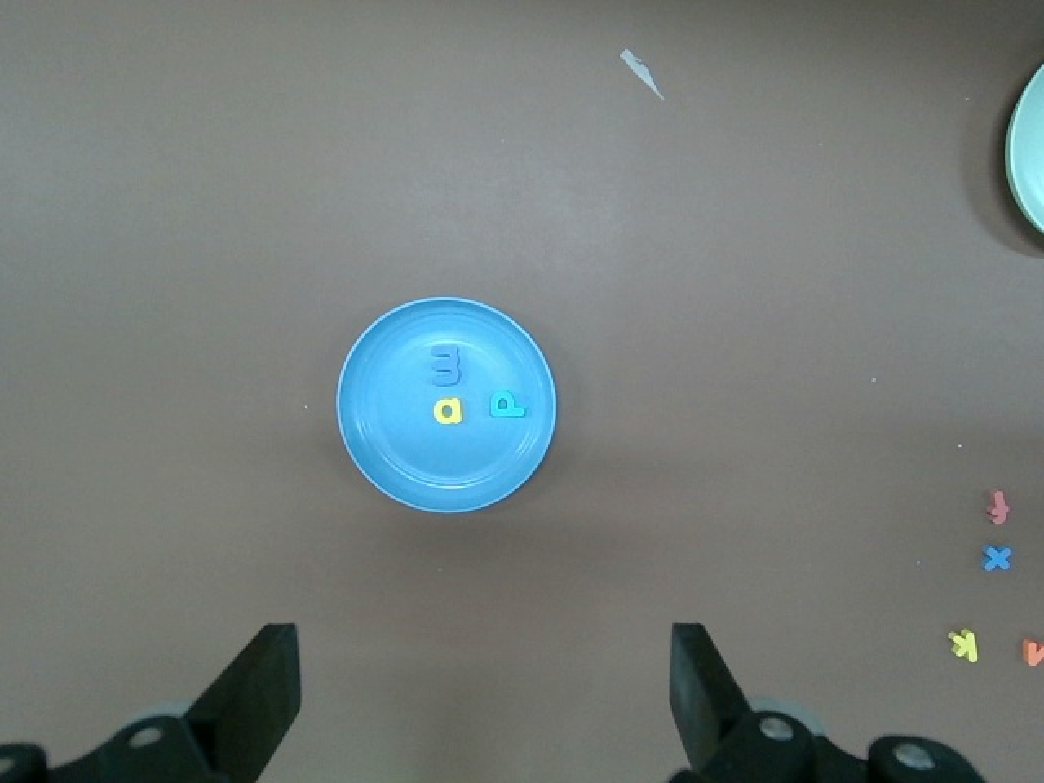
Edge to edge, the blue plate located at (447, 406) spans twenty centimetres.
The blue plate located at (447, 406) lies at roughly fifty-nine centimetres from the camera.
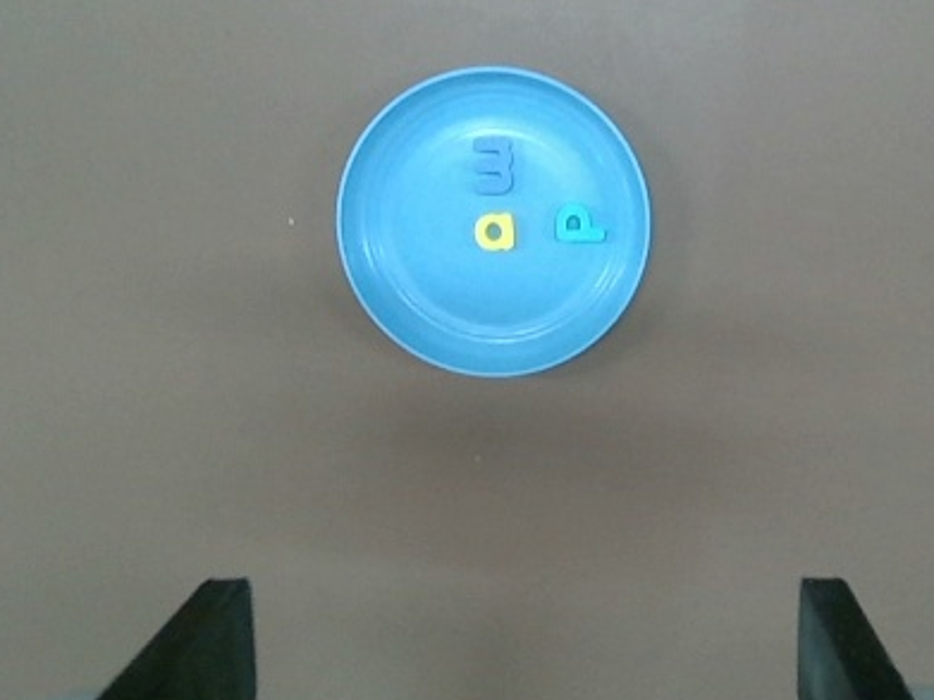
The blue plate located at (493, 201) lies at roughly sixty centimetres from the camera.
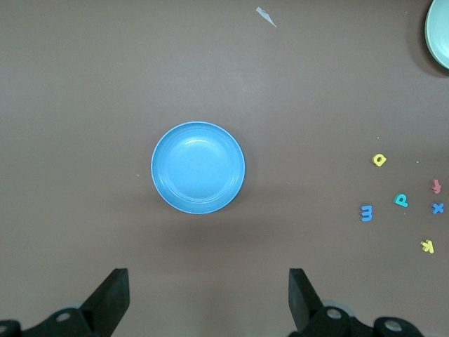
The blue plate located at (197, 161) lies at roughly fifty-nine centimetres from the camera.
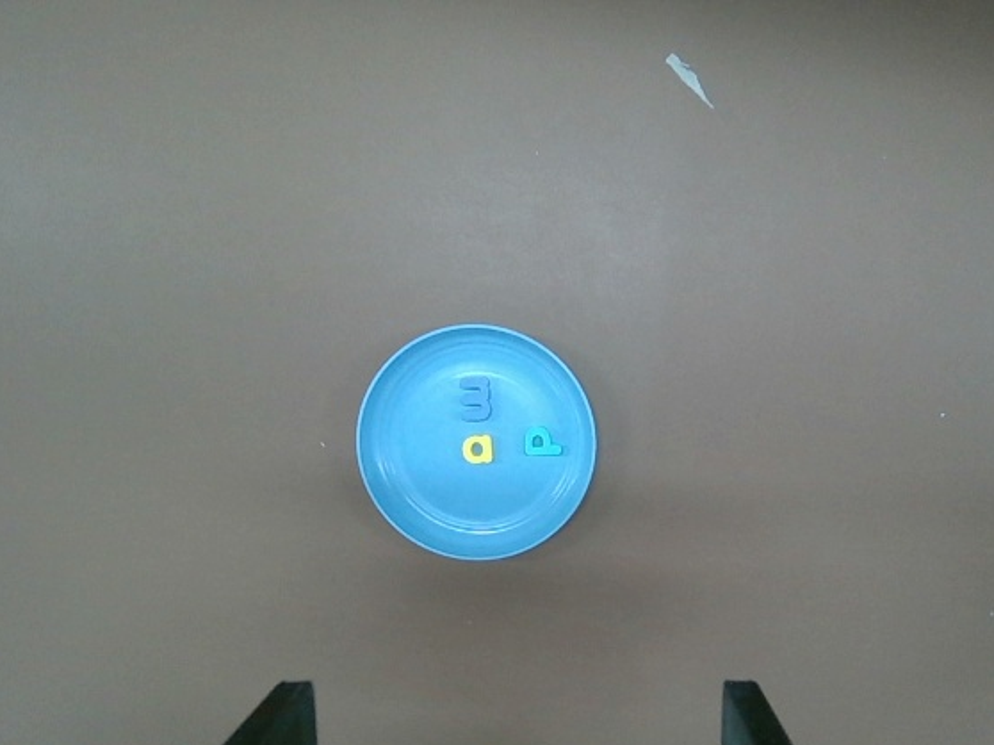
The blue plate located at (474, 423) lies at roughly fifty-eight centimetres from the camera.
